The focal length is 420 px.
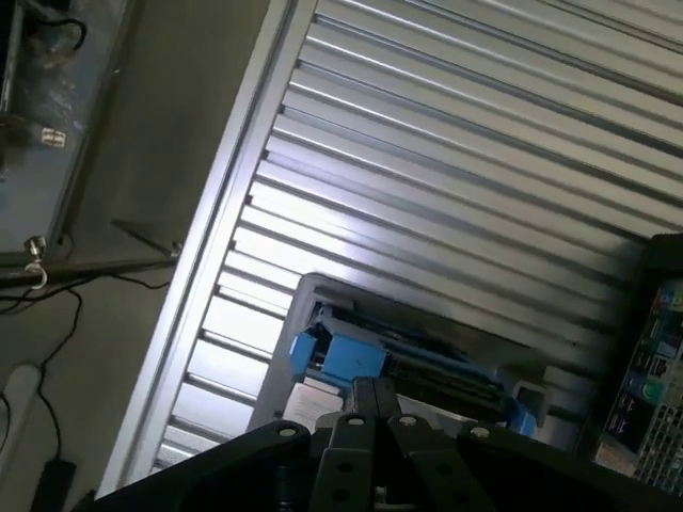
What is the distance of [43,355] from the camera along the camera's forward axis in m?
1.183

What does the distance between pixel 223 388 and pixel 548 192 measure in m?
0.318

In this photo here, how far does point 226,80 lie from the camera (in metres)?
1.153

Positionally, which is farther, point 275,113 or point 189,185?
point 189,185

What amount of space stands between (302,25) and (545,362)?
34.6 cm

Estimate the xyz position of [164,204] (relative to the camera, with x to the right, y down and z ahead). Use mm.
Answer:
(-488, -157, 1161)

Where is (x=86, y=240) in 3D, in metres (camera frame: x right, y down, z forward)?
(-0.712, -0.057, 1.168)

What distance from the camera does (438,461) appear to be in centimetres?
8.6

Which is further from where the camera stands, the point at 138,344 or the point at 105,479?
the point at 138,344

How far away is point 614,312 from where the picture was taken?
0.348 metres

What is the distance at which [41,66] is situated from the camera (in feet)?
3.290

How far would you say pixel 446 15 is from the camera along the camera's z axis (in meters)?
0.344

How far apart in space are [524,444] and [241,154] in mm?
319

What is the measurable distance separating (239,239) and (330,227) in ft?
0.251

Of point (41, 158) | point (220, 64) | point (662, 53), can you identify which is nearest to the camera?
point (662, 53)

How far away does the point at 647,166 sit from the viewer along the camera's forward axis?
0.342 m

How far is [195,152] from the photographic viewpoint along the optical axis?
45.52 inches

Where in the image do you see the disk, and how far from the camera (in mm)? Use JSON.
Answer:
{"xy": [427, 362], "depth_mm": 219}
